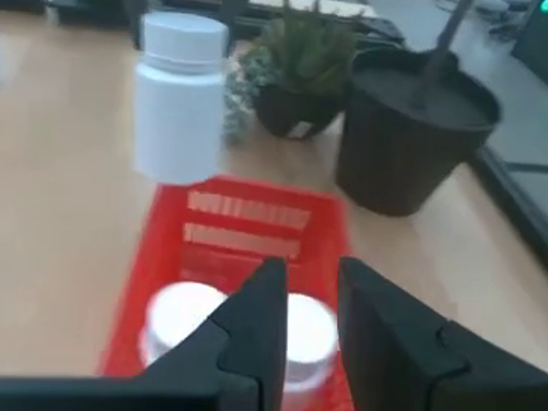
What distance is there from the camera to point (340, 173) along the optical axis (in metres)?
0.41

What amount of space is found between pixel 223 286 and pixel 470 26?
3.93 meters

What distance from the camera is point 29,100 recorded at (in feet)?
1.37

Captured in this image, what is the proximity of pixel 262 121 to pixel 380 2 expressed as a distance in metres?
3.53

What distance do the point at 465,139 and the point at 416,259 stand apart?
0.10 metres

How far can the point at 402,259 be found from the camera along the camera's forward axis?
0.37 m

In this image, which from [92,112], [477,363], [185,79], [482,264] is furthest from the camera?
[92,112]

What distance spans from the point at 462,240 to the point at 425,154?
0.09 meters

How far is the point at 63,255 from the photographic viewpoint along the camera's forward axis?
0.994ft

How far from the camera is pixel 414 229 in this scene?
0.40m

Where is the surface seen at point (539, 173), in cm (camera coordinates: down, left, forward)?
(-14.5, -122.1, 226.3)

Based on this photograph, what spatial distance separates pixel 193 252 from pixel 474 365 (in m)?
0.27

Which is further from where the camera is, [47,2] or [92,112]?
[47,2]

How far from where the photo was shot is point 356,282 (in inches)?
3.76

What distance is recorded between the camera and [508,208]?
43.4 centimetres

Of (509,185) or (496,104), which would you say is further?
(509,185)

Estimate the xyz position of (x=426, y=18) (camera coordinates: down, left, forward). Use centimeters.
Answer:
(-135.4, -110.7, 357.1)

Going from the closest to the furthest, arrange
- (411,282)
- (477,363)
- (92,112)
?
(477,363) → (411,282) → (92,112)

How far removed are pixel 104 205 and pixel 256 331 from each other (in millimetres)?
296

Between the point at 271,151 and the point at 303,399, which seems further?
the point at 271,151

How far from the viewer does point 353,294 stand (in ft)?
0.31

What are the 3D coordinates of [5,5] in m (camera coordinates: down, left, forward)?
(-0.218, 0.293, 0.526)

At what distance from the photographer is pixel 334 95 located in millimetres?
409
